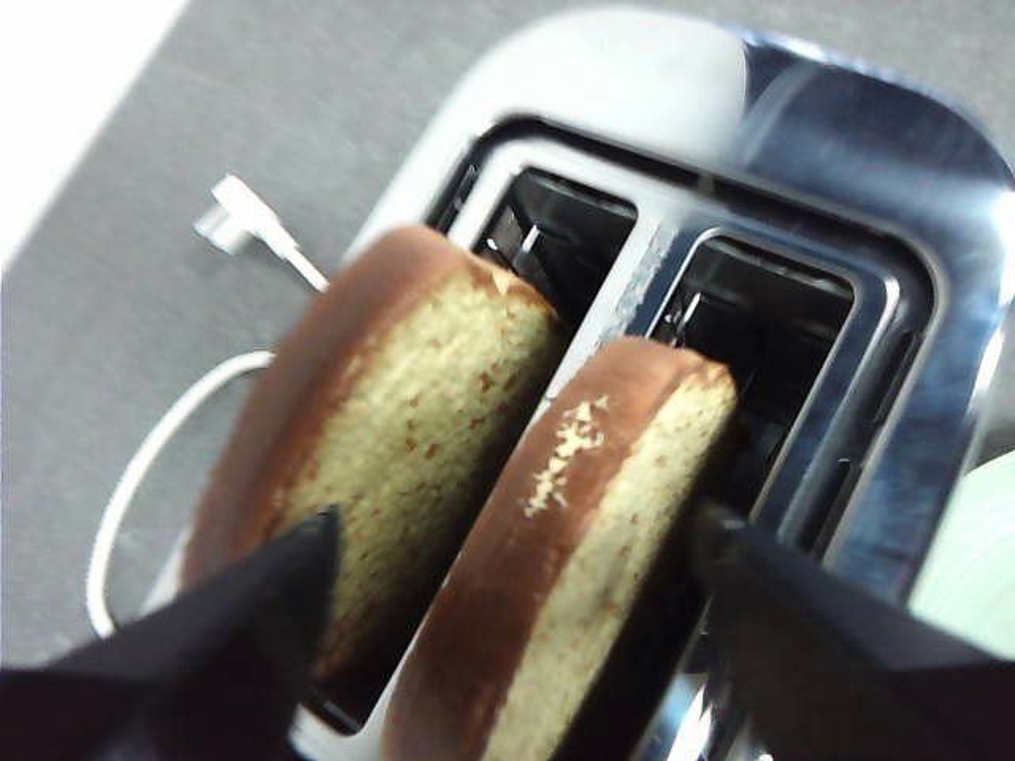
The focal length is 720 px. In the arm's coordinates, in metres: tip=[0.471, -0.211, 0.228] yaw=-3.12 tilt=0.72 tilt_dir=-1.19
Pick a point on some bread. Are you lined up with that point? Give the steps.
Bread: pixel (527, 617)
Where the gripper would land if it went straight down: (518, 526)
Offset right in the image ≈ 0.005 m
Offset up in the image ≈ -0.016 m
Image right, in the arm's axes = (cos(yaw), sin(yaw)) = (cos(-3.12), sin(-3.12)) = (-1.000, -0.022)
Image up, in the arm's axes = (-sin(yaw), cos(yaw)) = (0.022, -1.000)
Move = offset right × image right + offset up × image up = 0.005 × (-1.000, -0.022) + (-0.016) × (0.022, -1.000) = (-0.005, 0.016) m
New position = tip + move = (0.471, -0.211) + (-0.005, 0.016) = (0.466, -0.195) m
Length of the move = √((-0.005)² + 0.016²) = 0.017 m
Lined up (within 0.02 m)? 0.017 < 0.02, so yes
